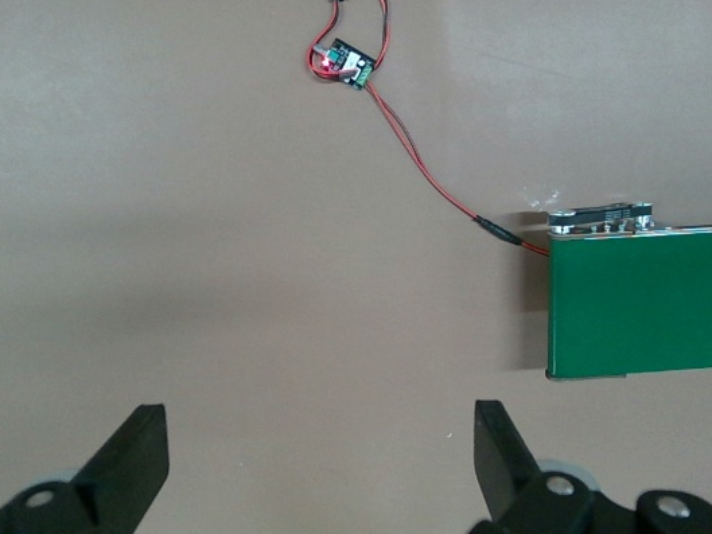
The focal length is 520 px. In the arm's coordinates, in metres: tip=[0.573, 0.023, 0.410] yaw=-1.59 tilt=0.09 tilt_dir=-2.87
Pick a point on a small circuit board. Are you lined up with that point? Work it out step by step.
Small circuit board: pixel (345, 59)
Where the gripper would land: (337, 206)
Gap right in the image ≈ 0.012 m
Gap up in the image ≈ 0.155 m
Image right, in the arm's axes = (cos(yaw), sin(yaw)) = (cos(-1.59), sin(-1.59)) = (-0.019, -1.000)
Image up, in the arm's axes = (-sin(yaw), cos(yaw)) = (1.000, -0.019)
Move = gap right · image right + gap up · image up = 0.012 · (-0.019, -1.000) + 0.155 · (1.000, -0.019) = (0.155, -0.015) m
Goal = tip + move = (0.573, 0.023) + (0.155, -0.015) = (0.728, 0.008) m
Length of the move = √(0.155² + (-0.015)²) = 0.156 m
Lined up (within 0.02 m)? 0.156 ≥ 0.02, so no
